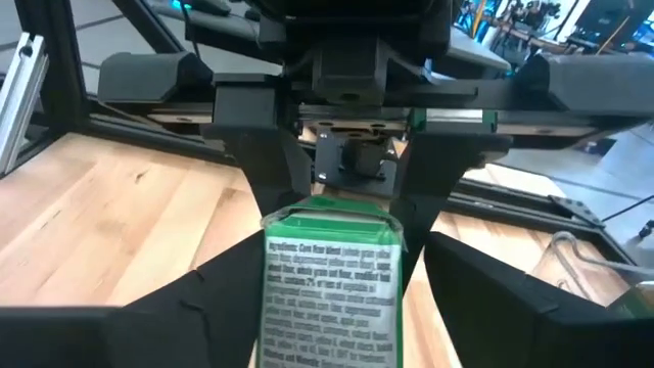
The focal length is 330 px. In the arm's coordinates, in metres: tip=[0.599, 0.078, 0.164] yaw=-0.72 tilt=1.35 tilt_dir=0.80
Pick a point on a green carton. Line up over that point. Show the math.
Green carton: at (332, 272)
Spot straight below the gripper: (356, 242)
Gap right in the picture: about -0.010 m
Gap up in the picture: about -0.021 m
Picture right, in the arm's axes = (cos(yaw), sin(yaw)) = (cos(-0.72), sin(-0.72)) = (0.752, -0.659)
Picture up, in the arm's axes = (-sin(yaw), cos(yaw)) = (0.659, 0.752)
Move = gap right * picture right + gap up * picture up = -0.010 * (0.752, -0.659) + (-0.021) * (0.659, 0.752) = (-0.021, -0.009) m
Target = tip + move = (0.599, 0.078) + (-0.021, -0.009) = (0.578, 0.069) m
Length of the move = sqrt((-0.021)^2 + (-0.009)^2) = 0.023 m
Lined up already (within 0.02 m)? 0.023 >= 0.02, so no
